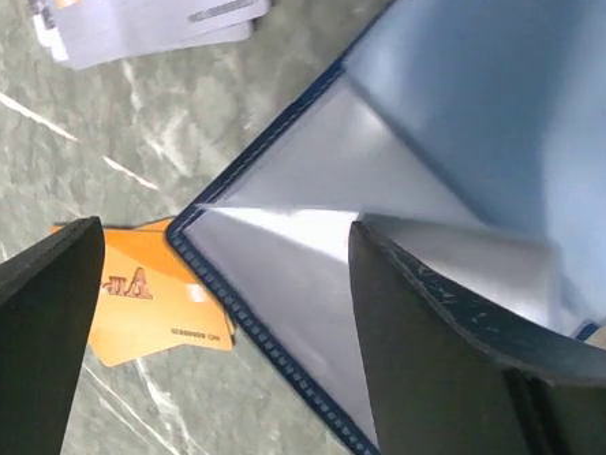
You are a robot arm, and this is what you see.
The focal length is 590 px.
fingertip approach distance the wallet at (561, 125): 12 millimeters
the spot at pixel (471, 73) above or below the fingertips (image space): above
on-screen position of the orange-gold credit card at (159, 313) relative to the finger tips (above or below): below
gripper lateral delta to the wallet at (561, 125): right: 78 millimeters
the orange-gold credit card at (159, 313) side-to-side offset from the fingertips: left: 33 millimeters
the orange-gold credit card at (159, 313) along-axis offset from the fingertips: 29 millimeters
